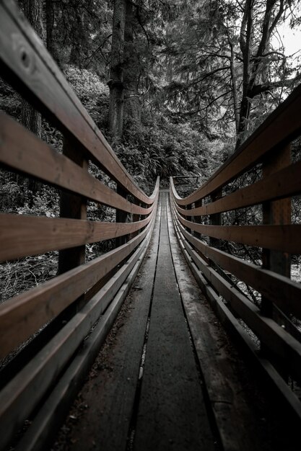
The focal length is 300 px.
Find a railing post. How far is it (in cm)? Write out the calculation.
Pixel: (272, 256)
Edges: (278, 150), (283, 377)
Apparent size = √((283 − 278)² + (377 − 150)²) = 227 px
True size ≈ 105.0 cm
Depth = focal length × true size / apparent size = 300 × 105.0 / 227 = 138.8 cm
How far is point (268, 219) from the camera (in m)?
1.395
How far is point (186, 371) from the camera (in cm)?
147.5
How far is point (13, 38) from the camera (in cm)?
80.8
